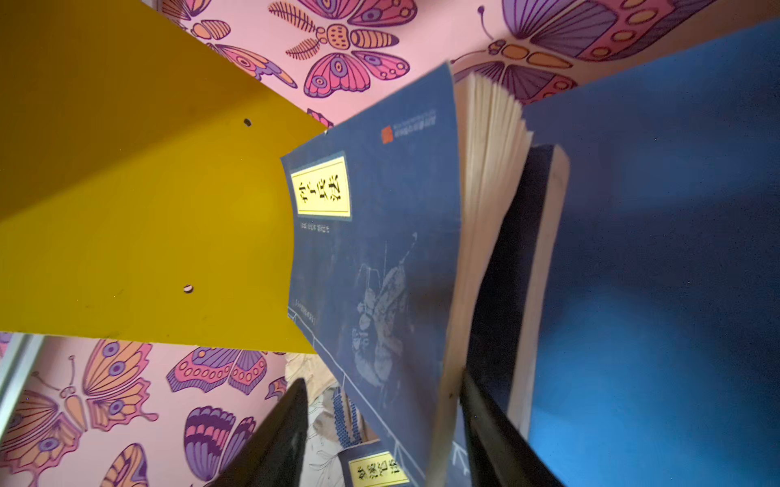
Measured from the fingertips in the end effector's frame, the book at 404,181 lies 1.0 centimetres right, 5.7 centimetres up and 4.4 centimetres forward.
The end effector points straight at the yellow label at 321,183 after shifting 3.8 centimetres left and 3.7 centimetres up.
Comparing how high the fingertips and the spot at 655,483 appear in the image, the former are higher.
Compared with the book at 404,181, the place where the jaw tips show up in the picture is lower.
